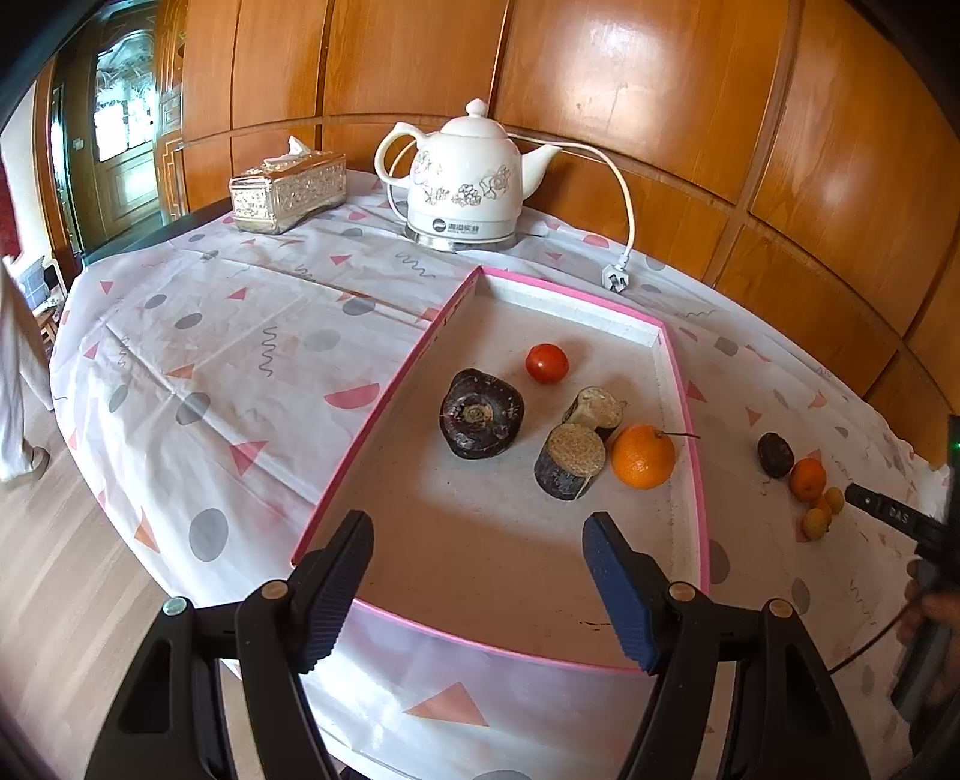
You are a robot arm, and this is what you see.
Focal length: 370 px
[request] Suppose someone at the camera is told the red tomato at [548, 364] is rightward of the dark round fruit at [774, 453]. Were they told the truth?
[reply] no
[request] Which would less easily pass through a narrow gap, the silver tissue box at [278, 193] or the red tomato at [548, 364]?
[reply] the silver tissue box
[request] If a laser dot intended for the dark round fruit at [774, 453] fell on the red tomato at [548, 364], would the dot be off to the right or left of where it should be?
[reply] left
[request] Is the orange at [641, 453] neither right of the centre nor in the exact middle of the photo?
[reply] no
